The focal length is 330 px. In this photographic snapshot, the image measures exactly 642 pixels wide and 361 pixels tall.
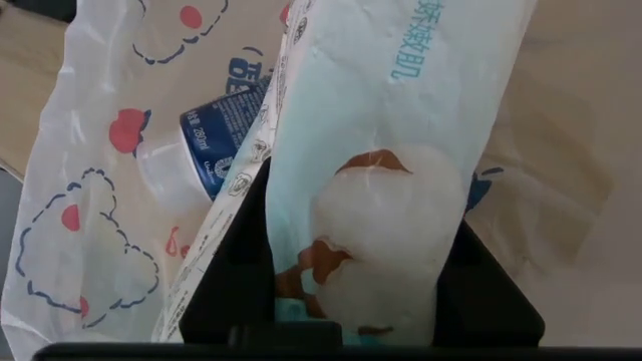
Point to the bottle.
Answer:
(216, 135)

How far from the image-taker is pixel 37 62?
40.3cm

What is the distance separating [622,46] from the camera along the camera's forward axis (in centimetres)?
20.2

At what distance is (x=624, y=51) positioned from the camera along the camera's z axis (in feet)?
0.658

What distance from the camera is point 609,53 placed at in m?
0.201

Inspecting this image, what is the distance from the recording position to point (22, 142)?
317 millimetres

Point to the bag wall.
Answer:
(89, 191)

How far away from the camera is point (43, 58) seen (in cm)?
40.2

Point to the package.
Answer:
(401, 120)

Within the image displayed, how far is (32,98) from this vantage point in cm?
35.8
